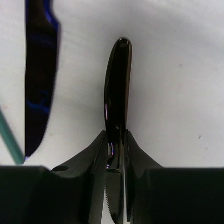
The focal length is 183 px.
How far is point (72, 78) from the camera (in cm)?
12.7
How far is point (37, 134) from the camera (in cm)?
15.0
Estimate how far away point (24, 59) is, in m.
0.12
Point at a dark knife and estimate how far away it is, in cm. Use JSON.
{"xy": [117, 84], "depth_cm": 12.5}
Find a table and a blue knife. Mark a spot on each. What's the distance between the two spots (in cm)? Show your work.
Table: pixel (199, 70), depth ≈ 12.7 cm
Blue knife: pixel (40, 70), depth ≈ 12.2 cm
Difference across the image ≈ 10.9 cm
Depth difference = 12.7 − 12.2 = 0.5 cm
Distance = √(difference across the image² + depth difference²) = √(10.9² + 0.5²) = 10.9 cm
